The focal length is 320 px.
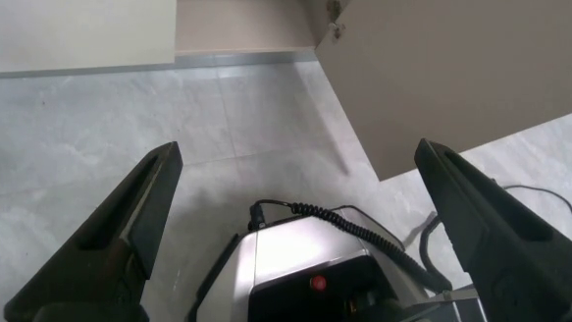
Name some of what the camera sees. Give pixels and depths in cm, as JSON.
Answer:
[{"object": "grey floor", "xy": [257, 112], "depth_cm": 88.1}]

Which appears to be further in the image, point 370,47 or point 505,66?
point 370,47

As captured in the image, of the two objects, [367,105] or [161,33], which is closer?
[161,33]

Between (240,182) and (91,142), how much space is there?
35.9 cm

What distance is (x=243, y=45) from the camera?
2.546 feet

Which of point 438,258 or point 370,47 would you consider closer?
point 370,47

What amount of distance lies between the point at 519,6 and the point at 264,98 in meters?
0.593

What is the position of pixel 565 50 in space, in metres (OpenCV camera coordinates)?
(0.359, -0.141, 0.417)

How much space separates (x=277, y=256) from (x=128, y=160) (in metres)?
0.440

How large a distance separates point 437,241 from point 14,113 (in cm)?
119.6

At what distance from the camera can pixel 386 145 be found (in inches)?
29.87

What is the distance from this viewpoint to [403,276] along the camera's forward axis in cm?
59.6

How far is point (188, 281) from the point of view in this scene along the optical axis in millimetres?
734

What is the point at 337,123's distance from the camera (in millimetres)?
971

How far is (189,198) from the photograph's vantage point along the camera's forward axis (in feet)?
2.520

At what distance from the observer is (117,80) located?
0.750m

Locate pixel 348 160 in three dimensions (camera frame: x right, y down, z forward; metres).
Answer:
(0.185, -0.003, 0.962)

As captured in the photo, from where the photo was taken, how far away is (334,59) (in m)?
0.822
